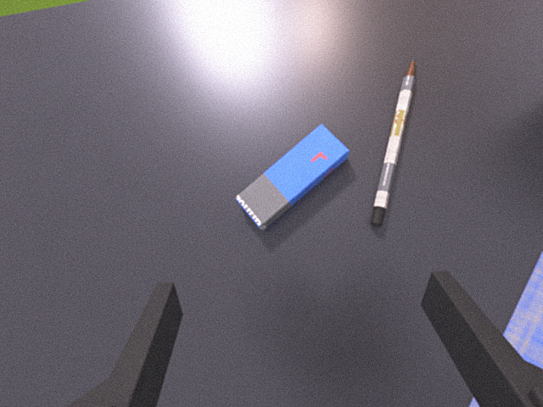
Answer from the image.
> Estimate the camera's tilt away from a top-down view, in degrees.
~15°
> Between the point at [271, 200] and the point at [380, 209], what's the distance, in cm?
~7.2 centimetres
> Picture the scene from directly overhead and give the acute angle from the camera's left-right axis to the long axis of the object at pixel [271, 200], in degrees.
~40°
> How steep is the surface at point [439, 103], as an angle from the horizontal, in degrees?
~0°
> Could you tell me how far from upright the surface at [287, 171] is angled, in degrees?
~90°
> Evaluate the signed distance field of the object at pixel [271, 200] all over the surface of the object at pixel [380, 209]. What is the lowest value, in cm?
~2.5 centimetres
